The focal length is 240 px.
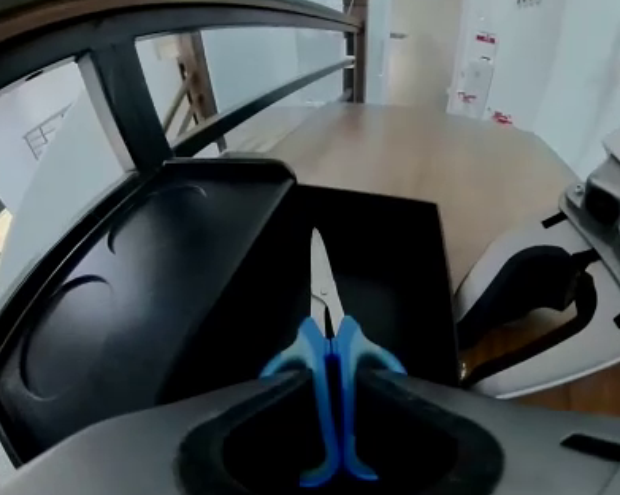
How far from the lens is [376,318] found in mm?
195

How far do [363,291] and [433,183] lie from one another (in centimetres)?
22.8

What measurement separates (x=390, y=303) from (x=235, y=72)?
189.80 inches

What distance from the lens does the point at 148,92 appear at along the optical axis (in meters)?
0.245

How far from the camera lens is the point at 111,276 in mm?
137

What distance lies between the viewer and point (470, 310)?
0.410ft

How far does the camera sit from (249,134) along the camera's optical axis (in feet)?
10.973

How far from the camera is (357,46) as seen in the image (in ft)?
4.653

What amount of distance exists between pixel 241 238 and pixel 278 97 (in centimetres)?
55.0

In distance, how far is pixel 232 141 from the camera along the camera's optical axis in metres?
3.168

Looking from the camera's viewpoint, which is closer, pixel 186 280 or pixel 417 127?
pixel 186 280

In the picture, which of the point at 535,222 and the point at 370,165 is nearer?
the point at 535,222

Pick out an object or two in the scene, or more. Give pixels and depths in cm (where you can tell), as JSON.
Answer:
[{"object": "scissors", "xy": [333, 368]}, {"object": "box", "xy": [126, 327], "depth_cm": 11.1}]

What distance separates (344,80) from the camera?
1.622 meters

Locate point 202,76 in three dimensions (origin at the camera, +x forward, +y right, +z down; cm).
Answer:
(227.4, -123.6, -190.6)

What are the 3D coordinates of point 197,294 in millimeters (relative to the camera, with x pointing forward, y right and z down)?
(122, -61, 25)

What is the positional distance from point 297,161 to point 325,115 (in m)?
0.263

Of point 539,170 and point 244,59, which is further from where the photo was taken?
point 244,59
